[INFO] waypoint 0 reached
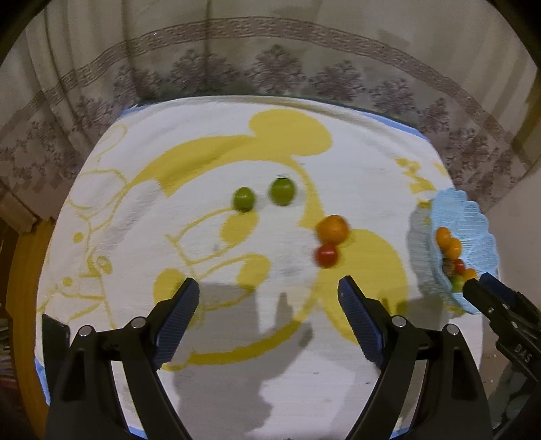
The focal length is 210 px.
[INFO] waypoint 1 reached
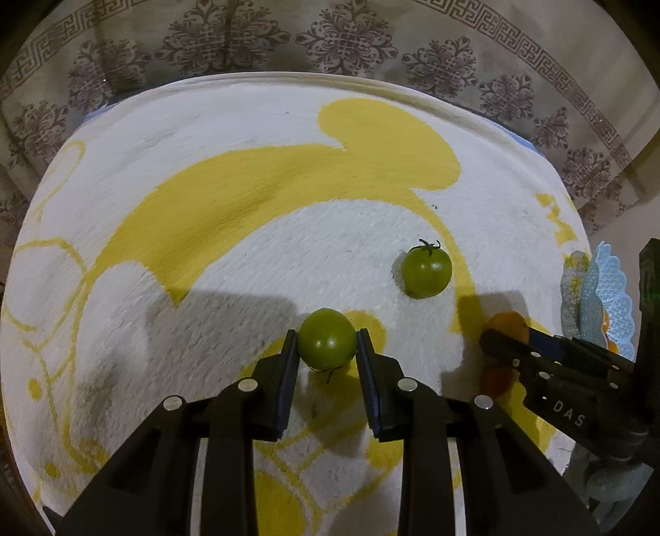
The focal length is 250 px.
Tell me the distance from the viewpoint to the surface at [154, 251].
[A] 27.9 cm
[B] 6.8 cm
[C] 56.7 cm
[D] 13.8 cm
D
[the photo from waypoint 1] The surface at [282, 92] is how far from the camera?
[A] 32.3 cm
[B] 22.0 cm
B
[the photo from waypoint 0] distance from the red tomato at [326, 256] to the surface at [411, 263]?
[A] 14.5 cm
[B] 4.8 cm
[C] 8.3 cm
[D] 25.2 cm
A
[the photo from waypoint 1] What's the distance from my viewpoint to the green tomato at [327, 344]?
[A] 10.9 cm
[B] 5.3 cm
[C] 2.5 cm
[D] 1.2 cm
A
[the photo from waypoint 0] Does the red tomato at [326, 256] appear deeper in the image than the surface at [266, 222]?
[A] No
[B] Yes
A
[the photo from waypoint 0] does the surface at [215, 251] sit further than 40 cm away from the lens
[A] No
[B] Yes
A
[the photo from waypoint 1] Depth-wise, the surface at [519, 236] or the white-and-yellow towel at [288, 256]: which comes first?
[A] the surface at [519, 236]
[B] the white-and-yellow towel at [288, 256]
B
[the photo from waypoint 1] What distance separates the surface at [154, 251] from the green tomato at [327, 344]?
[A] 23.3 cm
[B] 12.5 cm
B
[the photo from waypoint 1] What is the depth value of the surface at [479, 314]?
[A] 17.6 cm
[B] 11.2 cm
A
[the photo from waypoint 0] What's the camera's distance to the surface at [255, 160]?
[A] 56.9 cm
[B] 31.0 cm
B
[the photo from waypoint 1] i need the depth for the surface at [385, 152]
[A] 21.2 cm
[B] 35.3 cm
A
